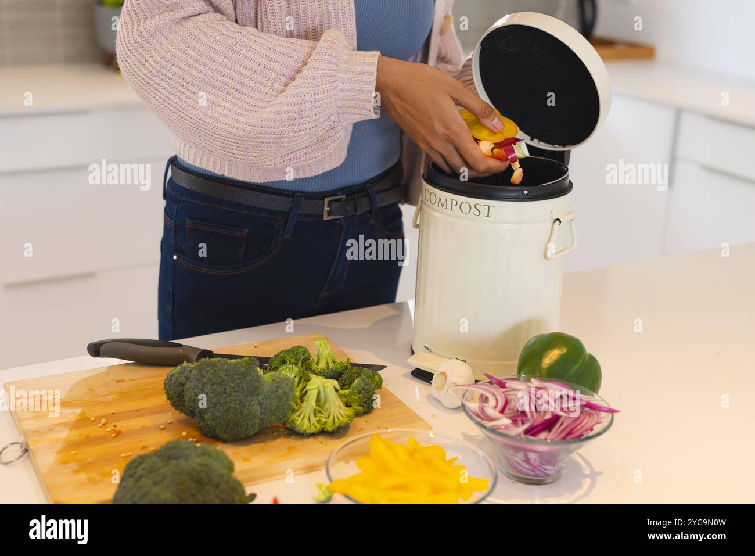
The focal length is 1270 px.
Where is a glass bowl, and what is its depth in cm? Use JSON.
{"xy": [423, 437], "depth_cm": 124.6}
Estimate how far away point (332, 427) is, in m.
1.282
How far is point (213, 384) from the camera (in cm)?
124.0
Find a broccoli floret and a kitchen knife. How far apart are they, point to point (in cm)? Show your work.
Broccoli floret: pixel (180, 477), depth ≈ 108.4 cm
Kitchen knife: pixel (171, 351), depth ≈ 141.3 cm
Difference in the image plane ≈ 10.7 cm
Depth difference = 141.3 − 108.4 = 32.9 cm
Straight-line distance = √(difference in the image plane² + depth difference²) = √(10.7² + 32.9²) = 34.6 cm
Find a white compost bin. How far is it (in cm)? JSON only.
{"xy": [503, 218], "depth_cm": 135.5}
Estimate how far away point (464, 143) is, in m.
1.380
